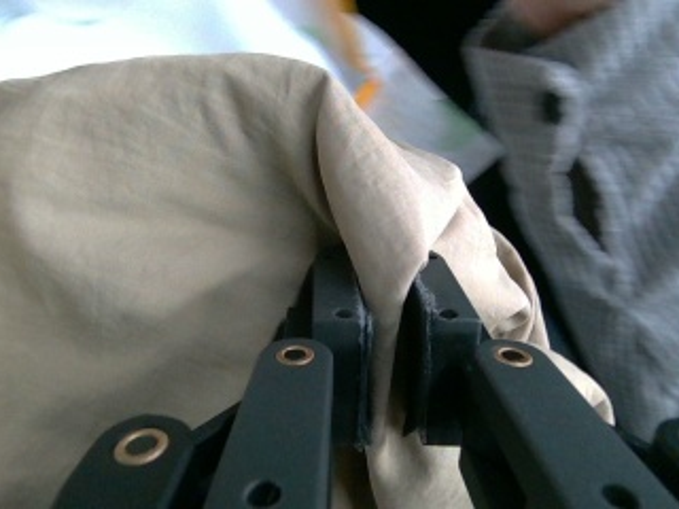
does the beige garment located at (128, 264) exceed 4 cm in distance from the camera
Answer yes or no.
Yes.
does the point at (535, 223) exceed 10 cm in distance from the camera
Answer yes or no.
Yes.
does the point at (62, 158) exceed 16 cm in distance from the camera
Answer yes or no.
No.
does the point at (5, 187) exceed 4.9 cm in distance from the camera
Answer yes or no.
Yes.
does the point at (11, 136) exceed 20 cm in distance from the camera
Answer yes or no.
No.
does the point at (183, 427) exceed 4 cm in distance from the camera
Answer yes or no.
Yes.
